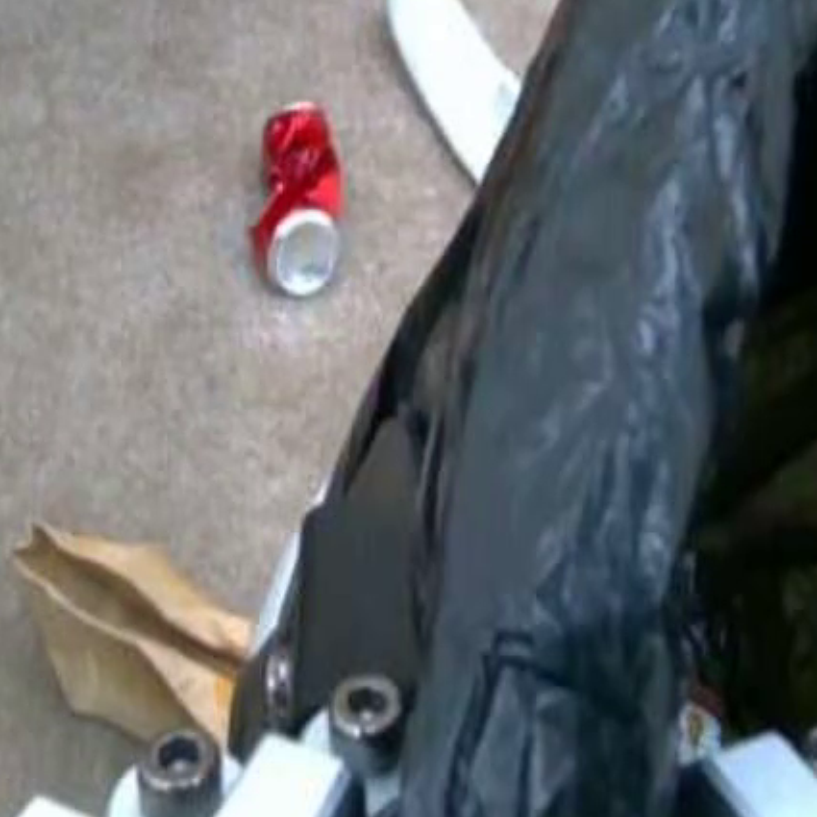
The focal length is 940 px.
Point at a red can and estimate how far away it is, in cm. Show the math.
Location: (293, 198)
Endpoints: (265, 196), (342, 204)
Apparent size = sqrt((342 - 265)^2 + (204 - 196)^2) = 77 px
Actual size: about 5.7 cm
Distance from the camera = focal length * actual size / apparent size = 940 * 5.7 / 77 = 69.6 cm
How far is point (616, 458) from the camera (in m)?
0.078
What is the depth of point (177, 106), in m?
0.760
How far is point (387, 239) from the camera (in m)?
0.726
